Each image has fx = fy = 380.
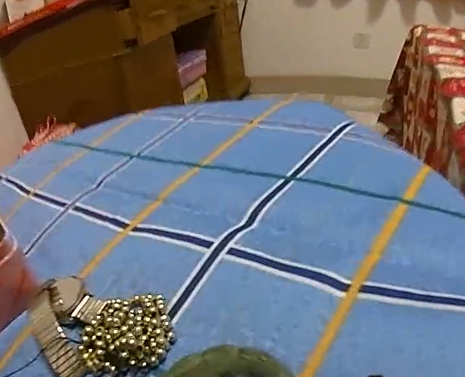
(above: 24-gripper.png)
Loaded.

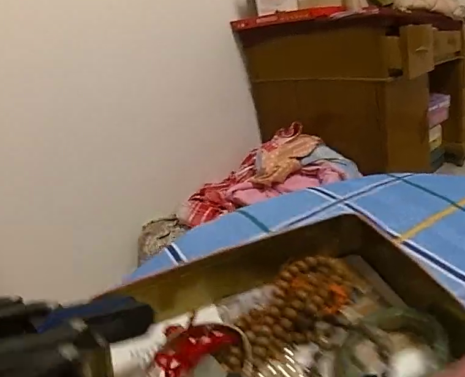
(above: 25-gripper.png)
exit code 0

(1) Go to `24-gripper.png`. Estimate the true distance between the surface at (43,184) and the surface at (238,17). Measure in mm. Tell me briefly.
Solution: It comes to 1941 millimetres.
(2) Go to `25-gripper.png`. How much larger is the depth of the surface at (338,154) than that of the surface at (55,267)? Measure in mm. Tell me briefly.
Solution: 179 millimetres, approximately.
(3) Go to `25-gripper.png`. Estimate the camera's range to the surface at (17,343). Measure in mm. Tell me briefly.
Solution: It's roughly 116 millimetres from the lens.
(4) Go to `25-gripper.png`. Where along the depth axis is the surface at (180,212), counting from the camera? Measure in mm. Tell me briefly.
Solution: About 1222 millimetres.
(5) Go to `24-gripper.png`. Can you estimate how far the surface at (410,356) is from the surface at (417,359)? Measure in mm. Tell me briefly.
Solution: Roughly 3 millimetres.
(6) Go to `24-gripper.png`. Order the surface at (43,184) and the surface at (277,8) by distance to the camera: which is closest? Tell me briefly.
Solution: The surface at (43,184), I think.
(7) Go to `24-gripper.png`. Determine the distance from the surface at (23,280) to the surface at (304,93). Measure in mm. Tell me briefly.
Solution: Estimated: 2121 millimetres.
